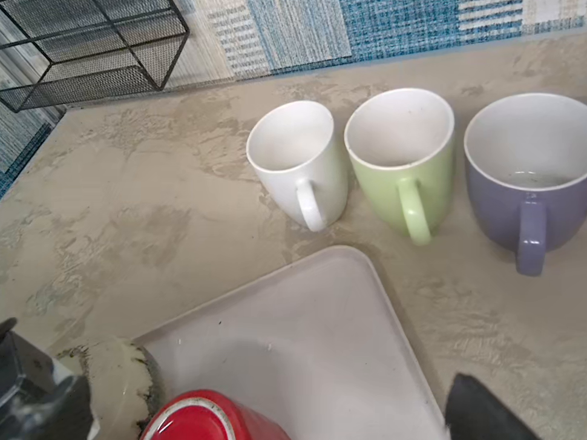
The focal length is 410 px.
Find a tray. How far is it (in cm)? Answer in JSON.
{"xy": [298, 344], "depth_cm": 34.4}
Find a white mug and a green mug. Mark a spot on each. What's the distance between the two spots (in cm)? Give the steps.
White mug: at (306, 183), depth ≈ 33.5 cm
Green mug: at (399, 129), depth ≈ 35.9 cm
Gap across the image ≈ 9.5 cm
Depth gap = 35.9 - 33.5 = 2.4 cm
Total distance = √(gap across the image² + depth gap²) = √(9.5² + 2.4²) = 9.8 cm
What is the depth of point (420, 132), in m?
0.355
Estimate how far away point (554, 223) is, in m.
0.279
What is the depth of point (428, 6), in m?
0.513
